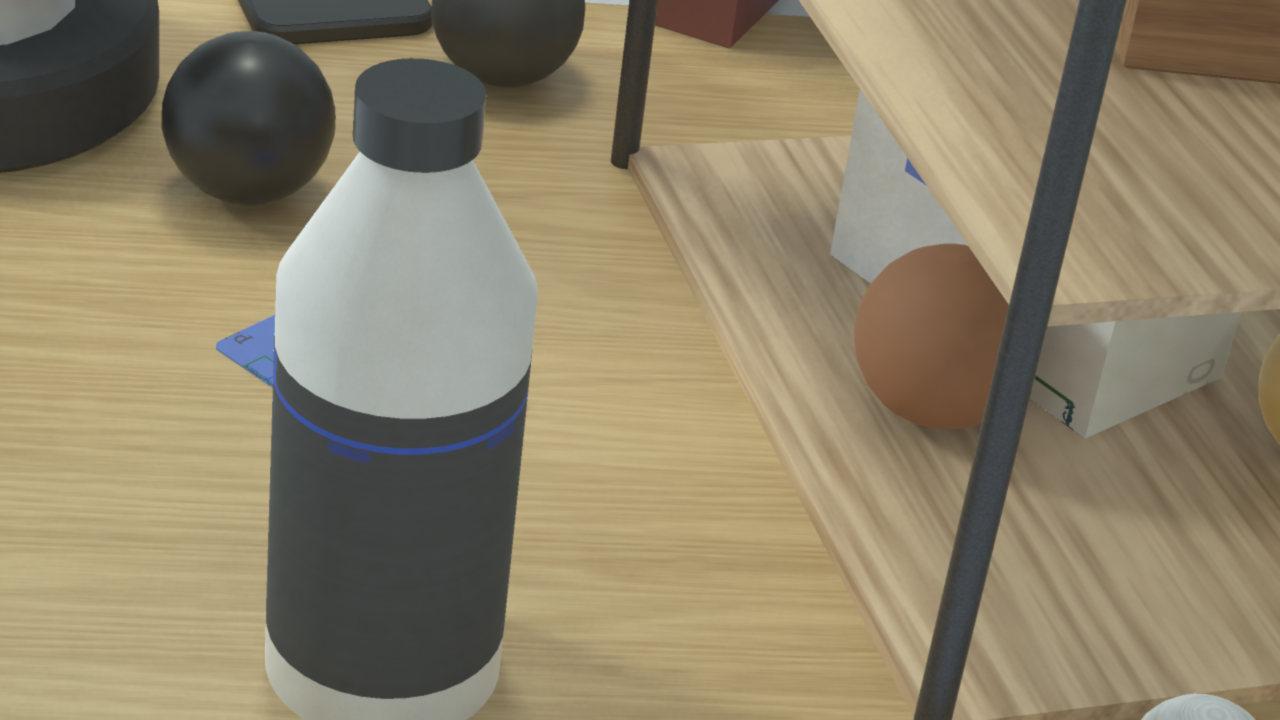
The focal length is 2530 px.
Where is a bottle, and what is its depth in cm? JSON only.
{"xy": [398, 417], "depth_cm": 59.2}
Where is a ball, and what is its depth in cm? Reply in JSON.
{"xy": [248, 118], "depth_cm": 81.6}
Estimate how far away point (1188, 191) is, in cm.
64.6
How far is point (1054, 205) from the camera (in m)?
0.572
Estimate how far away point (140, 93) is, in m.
0.883
